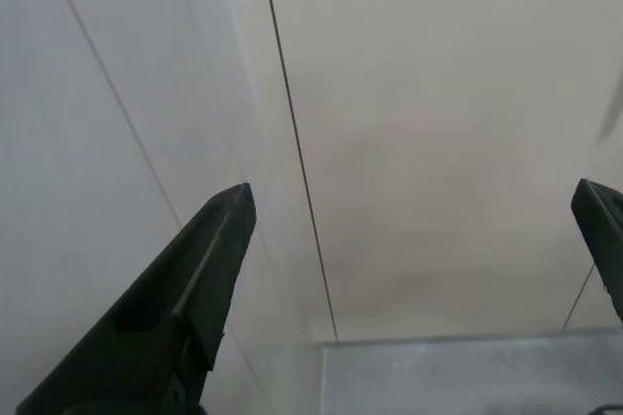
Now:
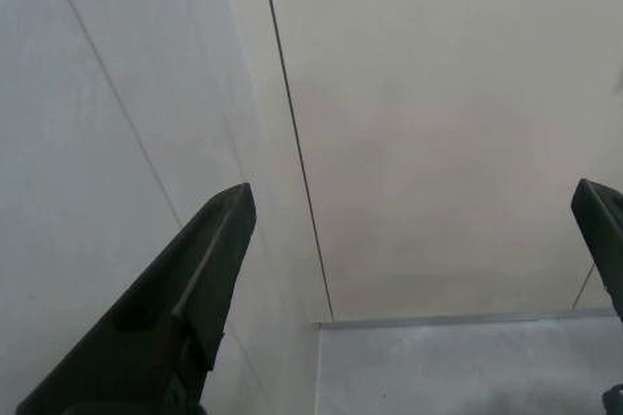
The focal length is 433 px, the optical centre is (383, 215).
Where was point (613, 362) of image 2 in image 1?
[601, 379]
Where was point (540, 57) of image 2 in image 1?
[527, 114]
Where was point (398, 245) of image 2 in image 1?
[398, 273]
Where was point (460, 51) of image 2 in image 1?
[454, 109]
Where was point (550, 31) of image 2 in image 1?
[536, 92]
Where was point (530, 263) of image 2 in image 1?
[522, 288]
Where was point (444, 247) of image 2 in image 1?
[441, 275]
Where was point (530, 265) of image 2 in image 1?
[522, 291]
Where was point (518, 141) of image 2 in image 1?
[509, 184]
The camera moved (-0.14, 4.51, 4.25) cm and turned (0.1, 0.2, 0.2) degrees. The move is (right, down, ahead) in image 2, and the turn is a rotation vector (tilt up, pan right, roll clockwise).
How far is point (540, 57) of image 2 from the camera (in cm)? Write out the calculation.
Same point in image 1: (527, 114)
Lens distortion: small
Without the rotation = (527, 114) rotated by (-0.1, -0.2, -0.2) degrees = (525, 114)
Shift in y = 114 - 57 = 57 px
Pixels from centre = 114 - 215 = -101 px
Depth = (focal length * move down - pixels from centre * move ahead) / shift = (433 * 4.51 - (-101) * 4.25) / 57 = (1952.83 - (-429.25)) / 57 = 2382.08 / 57 = 41.8 cm
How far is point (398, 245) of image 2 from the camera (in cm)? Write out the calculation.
Same point in image 1: (398, 273)
Lens distortion: small
Without the rotation = (398, 273) rotated by (-0.1, -0.2, -0.2) degrees = (397, 274)
Shift in y = 274 - 245 = 29 px
Pixels from centre = 274 - 215 = 59 px
Depth = (focal length * move down - pixels from centre * move ahead) / shift = (433 * 4.51 - 59 * 4.25) / 29 = (1952.83 - 250.75) / 29 = 1702.08 / 29 = 58.7 cm
